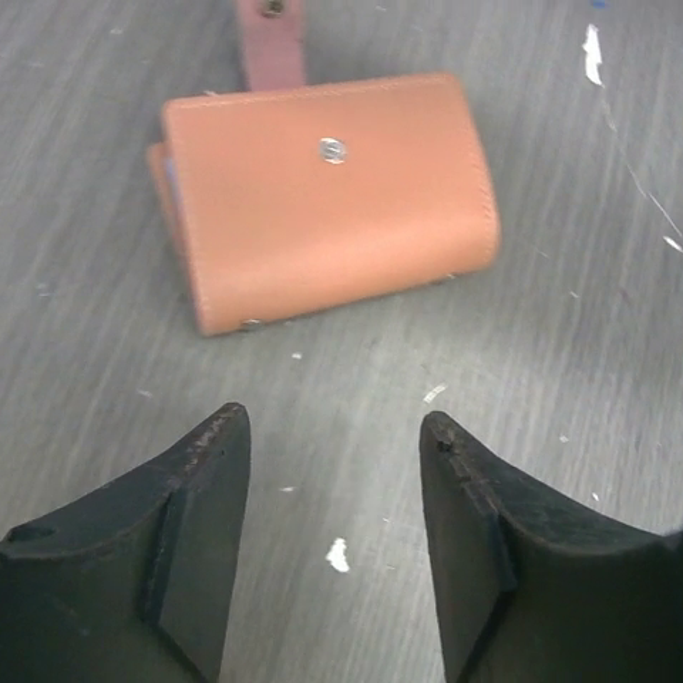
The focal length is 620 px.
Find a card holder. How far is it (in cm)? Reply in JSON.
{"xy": [323, 185], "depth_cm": 20.4}
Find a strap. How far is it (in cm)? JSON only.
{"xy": [286, 64], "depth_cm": 22.0}
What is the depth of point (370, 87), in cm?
21.4
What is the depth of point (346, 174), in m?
0.21
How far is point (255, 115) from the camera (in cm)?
20.4
